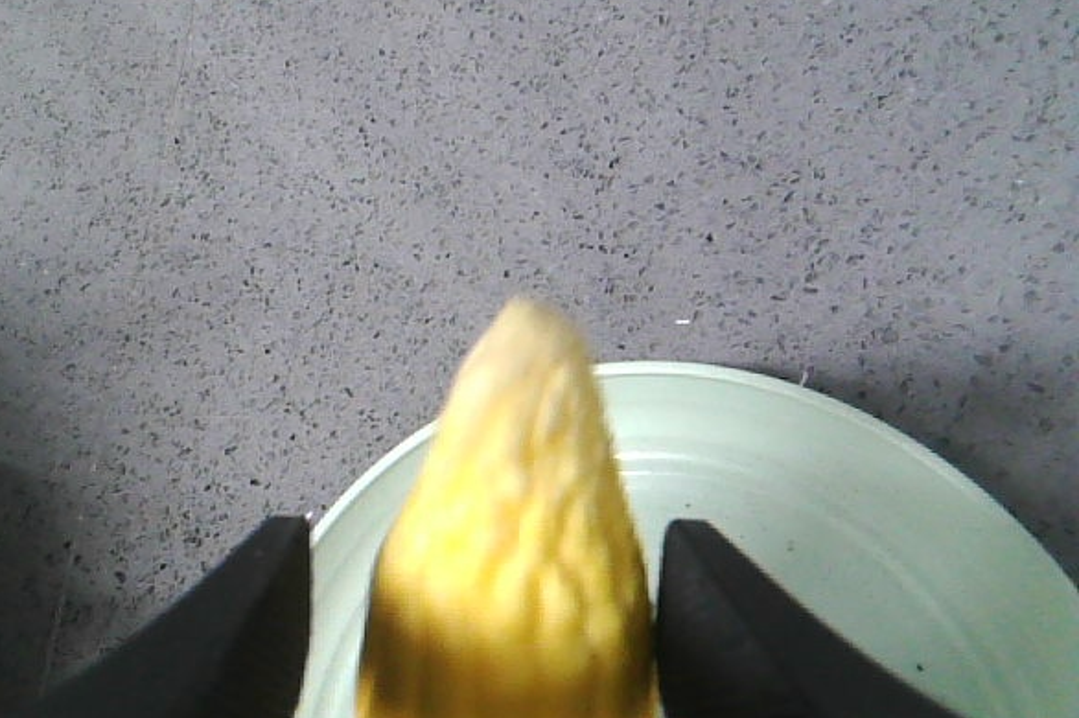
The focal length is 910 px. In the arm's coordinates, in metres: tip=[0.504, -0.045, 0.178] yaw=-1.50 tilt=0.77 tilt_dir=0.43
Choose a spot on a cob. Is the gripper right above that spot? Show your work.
Cob: pixel (503, 704)
Where the gripper would land: (487, 588)
Error right in the image ≈ 0.006 m
Error up in the image ≈ -0.013 m
Image right, in the arm's axes = (cos(yaw), sin(yaw)) = (cos(-1.50), sin(-1.50)) = (0.071, -0.997)
Image up, in the arm's axes = (-sin(yaw), cos(yaw)) = (0.997, 0.071)
Move = error right × image right + error up × image up = 0.006 × (0.071, -0.997) + (-0.013) × (0.997, 0.071) = (-0.013, -0.007) m
Goal = tip + move = (0.504, -0.045) + (-0.013, -0.007) = (0.491, -0.052) m
Length of the move = √((-0.013)² + (-0.007)²) = 0.015 m
Lined up (within 0.02 m)? 0.015 < 0.02, so yes
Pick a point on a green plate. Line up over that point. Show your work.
Green plate: pixel (892, 547)
Where the gripper would land: (487, 588)
Error right in the image ≈ 0.060 m
Error up in the image ≈ 0.019 m
Image right, in the arm's axes = (cos(yaw), sin(yaw)) = (cos(-1.50), sin(-1.50)) = (0.071, -0.997)
Image up, in the arm's axes = (-sin(yaw), cos(yaw)) = (0.997, 0.071)
Move = error right × image right + error up × image up = 0.060 × (0.071, -0.997) + 0.019 × (0.997, 0.071) = (0.023, -0.058) m
Goal = tip + move = (0.504, -0.045) + (0.023, -0.058) = (0.527, -0.103) m
Length of the move = √(0.023² + (-0.058)²) = 0.062 m
Lined up already (within 0.02 m)? 0.062 ≥ 0.02, so no
